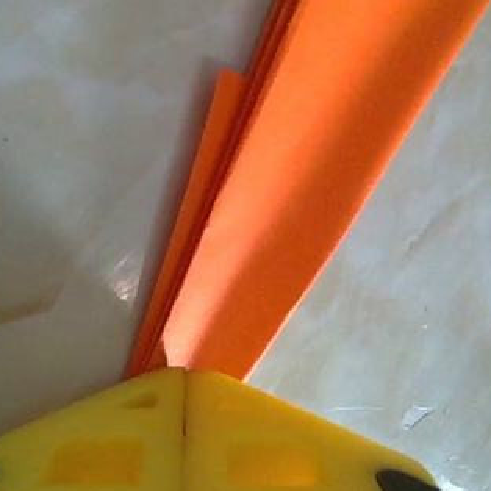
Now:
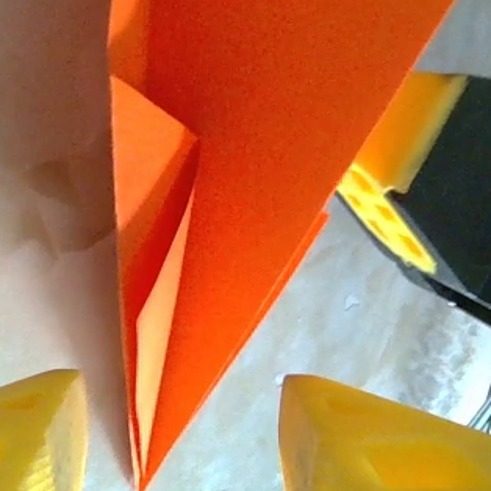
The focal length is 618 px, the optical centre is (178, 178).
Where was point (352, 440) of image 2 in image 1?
on the gripper
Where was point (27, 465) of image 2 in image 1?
on the gripper
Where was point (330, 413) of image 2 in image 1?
on the gripper
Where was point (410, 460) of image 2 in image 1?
on the gripper
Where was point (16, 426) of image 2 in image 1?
on the gripper
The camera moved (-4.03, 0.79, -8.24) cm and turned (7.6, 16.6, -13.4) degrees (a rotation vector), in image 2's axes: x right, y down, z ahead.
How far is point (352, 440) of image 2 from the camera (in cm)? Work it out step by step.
Same point in image 1: it moves with the camera, so can't triangulate
Estimated depth ≈ 6.9 cm
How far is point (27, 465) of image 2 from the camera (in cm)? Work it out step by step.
Same point in image 1: it moves with the camera, so can't triangulate
Estimated depth ≈ 6.3 cm
